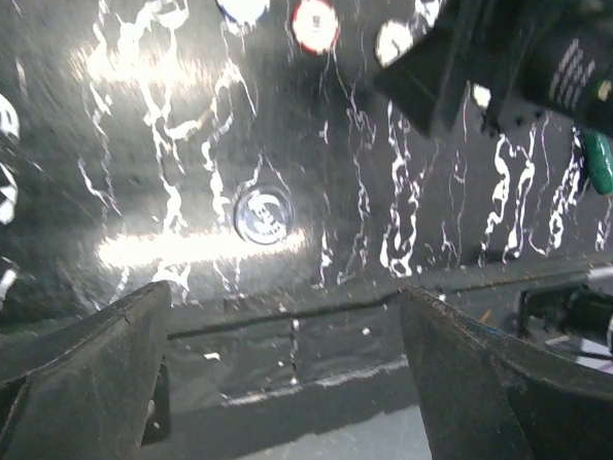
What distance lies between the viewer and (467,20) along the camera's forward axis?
228 mm

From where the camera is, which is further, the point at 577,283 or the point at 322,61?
the point at 577,283

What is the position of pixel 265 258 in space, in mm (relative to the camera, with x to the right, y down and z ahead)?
(-34, 23, 362)

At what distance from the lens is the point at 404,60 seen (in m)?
0.287

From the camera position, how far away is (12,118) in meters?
0.265

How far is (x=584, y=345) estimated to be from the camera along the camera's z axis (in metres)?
0.593

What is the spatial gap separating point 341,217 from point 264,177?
8.1 centimetres

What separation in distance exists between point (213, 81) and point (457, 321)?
0.269m

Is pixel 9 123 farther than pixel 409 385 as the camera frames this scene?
No

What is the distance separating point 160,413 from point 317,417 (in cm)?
14.9

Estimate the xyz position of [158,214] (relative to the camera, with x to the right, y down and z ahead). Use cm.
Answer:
(-10.7, -1.1, 31.7)

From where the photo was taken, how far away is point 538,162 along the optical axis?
501 millimetres

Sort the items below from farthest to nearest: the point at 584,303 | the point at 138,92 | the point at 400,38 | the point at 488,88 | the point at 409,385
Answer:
the point at 584,303, the point at 409,385, the point at 400,38, the point at 138,92, the point at 488,88

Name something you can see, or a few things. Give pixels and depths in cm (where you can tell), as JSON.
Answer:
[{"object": "small clear disc", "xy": [262, 212]}, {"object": "green-handled screwdriver", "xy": [601, 161], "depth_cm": 52.7}]

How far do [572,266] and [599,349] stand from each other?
11.8cm

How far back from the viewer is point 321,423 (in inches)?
16.46

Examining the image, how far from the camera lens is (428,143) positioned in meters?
0.423

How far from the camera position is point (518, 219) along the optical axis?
503 millimetres
